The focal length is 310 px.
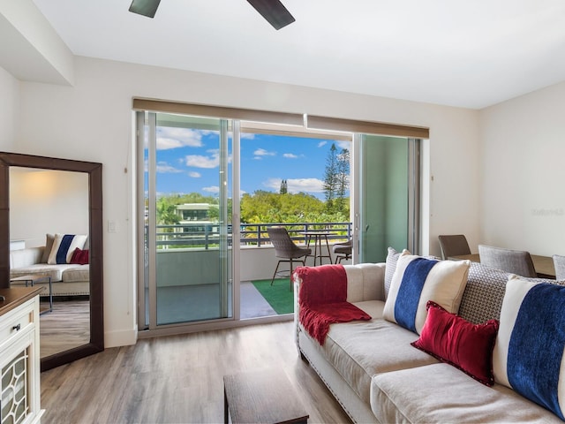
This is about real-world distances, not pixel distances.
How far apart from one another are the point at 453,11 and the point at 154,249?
10.1 feet

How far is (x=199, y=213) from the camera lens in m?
3.14

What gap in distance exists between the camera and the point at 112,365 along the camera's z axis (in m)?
2.41

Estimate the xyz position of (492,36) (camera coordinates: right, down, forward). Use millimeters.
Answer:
(1615, -1349, 2375)

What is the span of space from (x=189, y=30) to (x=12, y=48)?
1133mm

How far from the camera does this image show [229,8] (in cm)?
202

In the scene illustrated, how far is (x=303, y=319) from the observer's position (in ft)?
7.50

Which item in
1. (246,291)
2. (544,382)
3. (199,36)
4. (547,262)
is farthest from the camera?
(246,291)

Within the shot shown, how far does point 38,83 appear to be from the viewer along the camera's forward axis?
255cm

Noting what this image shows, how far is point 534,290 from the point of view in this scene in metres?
1.33

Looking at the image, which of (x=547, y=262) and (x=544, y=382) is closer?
(x=544, y=382)

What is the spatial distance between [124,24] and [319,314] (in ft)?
8.14

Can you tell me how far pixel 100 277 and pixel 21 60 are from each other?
1.72 m

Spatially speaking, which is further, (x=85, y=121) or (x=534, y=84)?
(x=534, y=84)

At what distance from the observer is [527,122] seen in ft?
11.5

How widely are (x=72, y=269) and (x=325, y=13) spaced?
8.99 feet

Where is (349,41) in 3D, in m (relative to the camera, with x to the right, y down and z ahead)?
(0.52, -1.34, 2.42)

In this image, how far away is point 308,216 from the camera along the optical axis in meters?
7.37

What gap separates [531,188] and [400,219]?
4.68 feet

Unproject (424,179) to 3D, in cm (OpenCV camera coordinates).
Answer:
(182, -41, 395)

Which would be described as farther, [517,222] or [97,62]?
[517,222]

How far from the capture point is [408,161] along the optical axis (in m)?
3.97

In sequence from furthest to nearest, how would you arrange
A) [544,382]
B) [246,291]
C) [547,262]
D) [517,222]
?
[246,291], [517,222], [547,262], [544,382]
